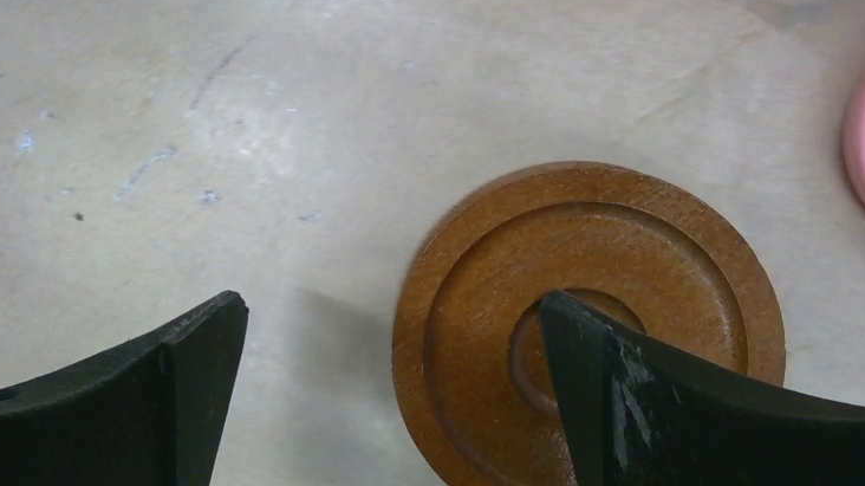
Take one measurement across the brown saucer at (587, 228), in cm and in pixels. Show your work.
True size ≈ 10.6 cm
Edge pixels: (414, 437), (723, 220)
Size in pixels = √((723 − 414)² + (437 − 220)²) = 378 px
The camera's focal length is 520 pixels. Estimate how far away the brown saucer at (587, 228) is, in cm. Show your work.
Depth = focal length × true size / size in pixels = 520 × 10.6 / 378 = 14.6 cm
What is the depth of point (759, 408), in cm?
6.5
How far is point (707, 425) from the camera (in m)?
0.07
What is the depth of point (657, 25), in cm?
15.8
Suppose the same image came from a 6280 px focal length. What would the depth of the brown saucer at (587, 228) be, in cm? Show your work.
Depth = focal length × true size / size in pixels = 6280 × 10.6 / 378 = 176.1 cm
